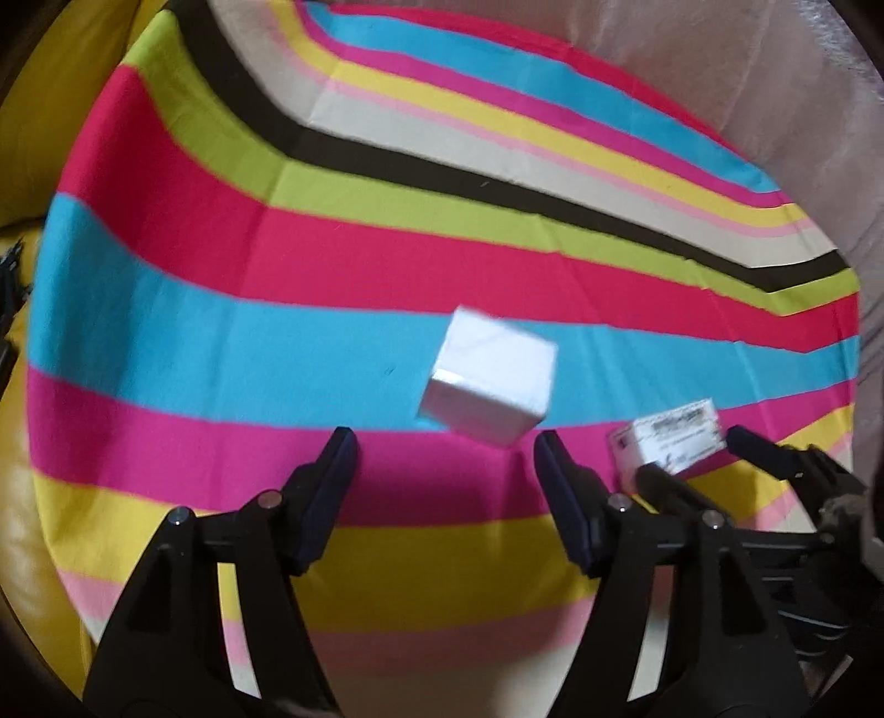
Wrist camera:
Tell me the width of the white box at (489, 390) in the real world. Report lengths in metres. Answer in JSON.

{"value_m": 0.042}

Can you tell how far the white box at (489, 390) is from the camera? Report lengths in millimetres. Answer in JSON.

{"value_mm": 111}

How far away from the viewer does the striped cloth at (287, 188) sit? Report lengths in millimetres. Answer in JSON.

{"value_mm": 176}

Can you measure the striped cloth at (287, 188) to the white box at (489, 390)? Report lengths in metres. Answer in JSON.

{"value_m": 0.171}

